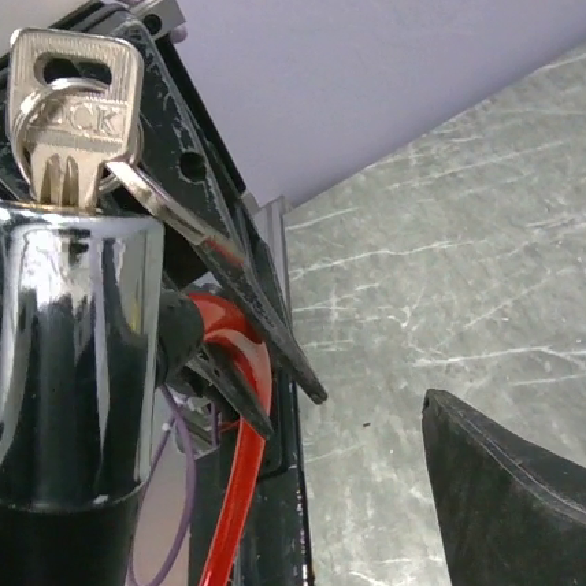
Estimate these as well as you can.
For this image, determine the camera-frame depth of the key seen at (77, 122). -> 9.6cm
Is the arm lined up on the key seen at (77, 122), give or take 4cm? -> no
